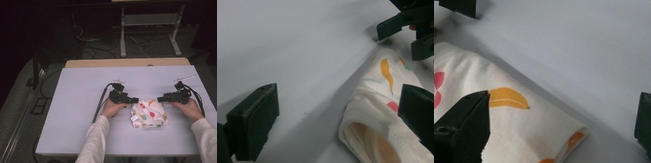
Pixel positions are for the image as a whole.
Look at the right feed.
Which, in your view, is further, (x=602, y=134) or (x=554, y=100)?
(x=554, y=100)

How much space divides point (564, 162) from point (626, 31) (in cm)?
8.9

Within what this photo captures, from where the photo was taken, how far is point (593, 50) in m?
0.141

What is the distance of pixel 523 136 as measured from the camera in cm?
11.6

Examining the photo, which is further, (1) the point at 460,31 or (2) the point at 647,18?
(1) the point at 460,31

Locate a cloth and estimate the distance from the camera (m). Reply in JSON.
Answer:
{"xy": [516, 127], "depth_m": 0.121}

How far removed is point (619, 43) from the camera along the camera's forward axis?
0.442 feet

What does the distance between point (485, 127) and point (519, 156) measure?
1.39 inches

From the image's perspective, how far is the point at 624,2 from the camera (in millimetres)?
147

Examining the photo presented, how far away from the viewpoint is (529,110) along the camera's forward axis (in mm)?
121

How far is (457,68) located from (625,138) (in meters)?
0.124

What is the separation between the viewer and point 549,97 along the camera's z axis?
0.460ft

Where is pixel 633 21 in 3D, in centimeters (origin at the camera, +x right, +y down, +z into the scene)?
(5.9, -3.8, 13.6)

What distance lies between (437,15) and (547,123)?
0.808 ft

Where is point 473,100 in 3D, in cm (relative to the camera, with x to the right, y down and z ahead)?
(-2.8, 0.8, 8.5)

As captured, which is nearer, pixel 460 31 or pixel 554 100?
pixel 554 100

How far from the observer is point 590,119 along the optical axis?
12.1 cm

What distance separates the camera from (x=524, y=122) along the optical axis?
0.390 feet
